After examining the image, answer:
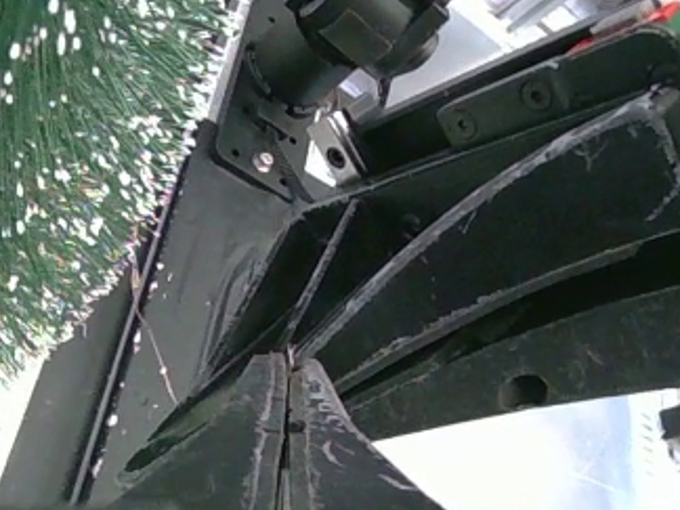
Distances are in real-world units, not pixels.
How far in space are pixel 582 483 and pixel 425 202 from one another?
21.47 inches

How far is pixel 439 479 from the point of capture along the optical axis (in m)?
0.554

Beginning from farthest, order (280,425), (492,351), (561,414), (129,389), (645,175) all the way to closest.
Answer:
1. (561,414)
2. (129,389)
3. (492,351)
4. (645,175)
5. (280,425)

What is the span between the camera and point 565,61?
5.77 inches

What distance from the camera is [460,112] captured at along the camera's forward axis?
166mm

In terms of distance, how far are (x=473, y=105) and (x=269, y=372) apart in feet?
0.229

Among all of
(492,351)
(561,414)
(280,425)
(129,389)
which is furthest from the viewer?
(561,414)

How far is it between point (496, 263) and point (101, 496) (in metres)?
0.314

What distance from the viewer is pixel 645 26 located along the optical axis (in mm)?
136

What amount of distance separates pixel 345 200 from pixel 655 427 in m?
0.667

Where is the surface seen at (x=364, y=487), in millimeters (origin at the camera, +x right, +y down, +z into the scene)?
(2, 25, 86)

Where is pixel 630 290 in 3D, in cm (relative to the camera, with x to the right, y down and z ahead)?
(5.0, 0.6, 14.5)

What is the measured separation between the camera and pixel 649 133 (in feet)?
0.427

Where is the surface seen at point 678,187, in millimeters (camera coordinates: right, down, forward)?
(54, -11, 132)

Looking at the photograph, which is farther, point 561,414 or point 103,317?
point 561,414

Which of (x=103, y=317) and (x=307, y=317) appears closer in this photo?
(x=307, y=317)

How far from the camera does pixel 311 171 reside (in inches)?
23.32

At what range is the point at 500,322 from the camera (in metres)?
0.157

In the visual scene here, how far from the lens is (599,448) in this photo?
2.272 feet

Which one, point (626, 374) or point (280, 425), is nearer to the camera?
point (280, 425)

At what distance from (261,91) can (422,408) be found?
45.6 centimetres

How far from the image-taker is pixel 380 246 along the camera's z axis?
0.625 feet

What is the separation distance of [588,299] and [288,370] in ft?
0.184
